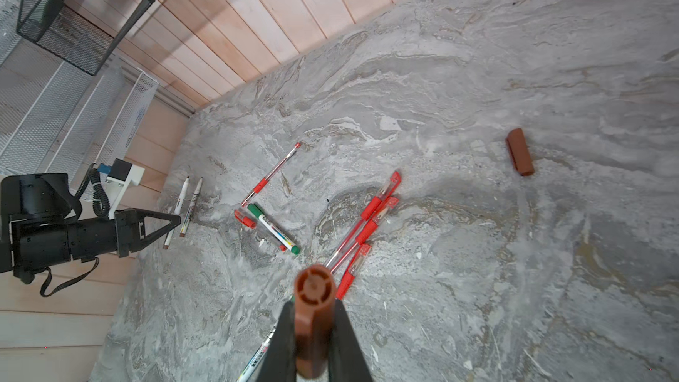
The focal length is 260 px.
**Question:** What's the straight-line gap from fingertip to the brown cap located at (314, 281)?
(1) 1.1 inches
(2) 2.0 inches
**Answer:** (1)

